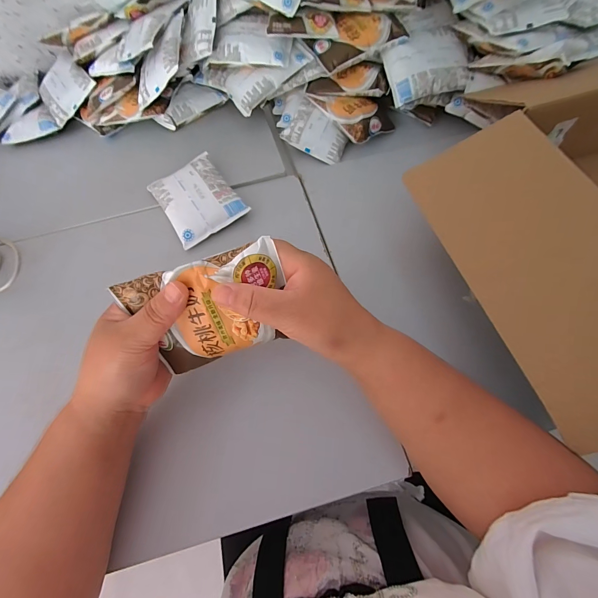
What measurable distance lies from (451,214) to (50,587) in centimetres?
45.2

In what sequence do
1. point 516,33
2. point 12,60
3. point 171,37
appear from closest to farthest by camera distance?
point 516,33 → point 171,37 → point 12,60

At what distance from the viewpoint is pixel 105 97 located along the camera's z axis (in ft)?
1.58

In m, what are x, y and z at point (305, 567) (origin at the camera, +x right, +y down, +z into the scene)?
(0.006, 0.245, 0.283)

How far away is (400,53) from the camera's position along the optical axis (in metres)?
0.43

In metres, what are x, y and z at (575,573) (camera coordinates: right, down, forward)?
(0.145, 0.143, 0.162)

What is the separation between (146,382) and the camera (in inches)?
9.80

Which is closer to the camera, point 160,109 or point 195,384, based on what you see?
point 195,384

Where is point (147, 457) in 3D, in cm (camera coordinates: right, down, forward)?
(-14.8, 15.5, 30.3)

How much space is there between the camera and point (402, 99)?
1.426 ft

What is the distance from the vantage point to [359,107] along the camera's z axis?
45.4 cm

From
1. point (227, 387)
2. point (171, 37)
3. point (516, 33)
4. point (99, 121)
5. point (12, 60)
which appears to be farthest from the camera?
point (12, 60)

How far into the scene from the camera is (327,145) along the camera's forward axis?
0.45m

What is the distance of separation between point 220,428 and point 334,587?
0.17 metres

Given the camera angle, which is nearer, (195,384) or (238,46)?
(195,384)

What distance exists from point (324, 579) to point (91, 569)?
7.29 inches

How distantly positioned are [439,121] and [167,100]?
1.372 ft

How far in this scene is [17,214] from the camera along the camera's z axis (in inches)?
18.65

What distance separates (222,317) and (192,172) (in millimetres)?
277

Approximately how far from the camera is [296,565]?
0.29 m

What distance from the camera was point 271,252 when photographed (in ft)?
0.77

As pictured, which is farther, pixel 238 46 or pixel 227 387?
pixel 238 46

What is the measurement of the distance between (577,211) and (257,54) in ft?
1.43
